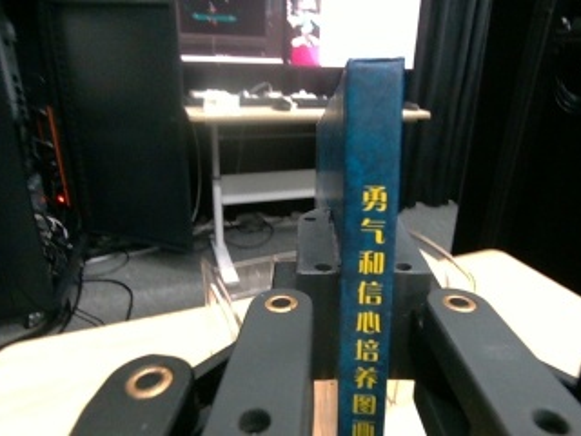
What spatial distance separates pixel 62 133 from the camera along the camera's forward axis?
1734mm

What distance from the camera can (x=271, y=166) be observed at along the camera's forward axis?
2.10 meters

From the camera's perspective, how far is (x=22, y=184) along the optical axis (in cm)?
128.0

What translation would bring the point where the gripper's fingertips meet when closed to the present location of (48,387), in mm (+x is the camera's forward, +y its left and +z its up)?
(318, 274, -174)

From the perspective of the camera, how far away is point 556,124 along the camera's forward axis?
1406 millimetres

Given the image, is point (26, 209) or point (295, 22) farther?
point (295, 22)

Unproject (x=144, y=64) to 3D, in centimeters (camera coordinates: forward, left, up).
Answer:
(152.3, 55.5, 58.5)

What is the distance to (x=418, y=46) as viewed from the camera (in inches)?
72.39

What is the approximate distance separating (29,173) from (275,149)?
1084mm

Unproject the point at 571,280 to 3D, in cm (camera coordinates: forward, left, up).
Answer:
(141.6, -104.9, -23.4)

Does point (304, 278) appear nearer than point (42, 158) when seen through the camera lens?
Yes

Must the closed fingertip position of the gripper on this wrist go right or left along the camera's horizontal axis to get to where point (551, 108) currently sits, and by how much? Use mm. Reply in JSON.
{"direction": "right", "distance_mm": 948}

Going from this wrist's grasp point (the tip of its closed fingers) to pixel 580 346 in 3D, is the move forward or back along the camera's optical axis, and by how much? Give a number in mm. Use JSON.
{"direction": "forward", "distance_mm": 388}

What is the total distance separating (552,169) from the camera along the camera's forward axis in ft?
4.72

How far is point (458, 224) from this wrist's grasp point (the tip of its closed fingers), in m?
1.63

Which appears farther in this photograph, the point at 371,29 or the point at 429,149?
the point at 429,149

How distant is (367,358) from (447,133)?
269.0cm

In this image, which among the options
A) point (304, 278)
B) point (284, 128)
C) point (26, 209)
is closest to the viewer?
point (304, 278)

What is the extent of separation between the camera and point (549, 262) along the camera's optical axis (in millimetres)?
1493

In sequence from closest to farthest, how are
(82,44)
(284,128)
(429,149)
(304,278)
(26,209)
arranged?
(304,278) → (26,209) → (82,44) → (284,128) → (429,149)

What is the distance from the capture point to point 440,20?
7.216 ft

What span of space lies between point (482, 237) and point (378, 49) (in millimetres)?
973

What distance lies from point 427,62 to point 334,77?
2.236 feet

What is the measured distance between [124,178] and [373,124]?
6.176ft

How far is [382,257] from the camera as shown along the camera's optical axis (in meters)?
0.07

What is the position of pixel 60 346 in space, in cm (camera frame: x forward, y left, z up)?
(48.9, 27.9, -15.6)

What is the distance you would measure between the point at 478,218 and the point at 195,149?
1.34m
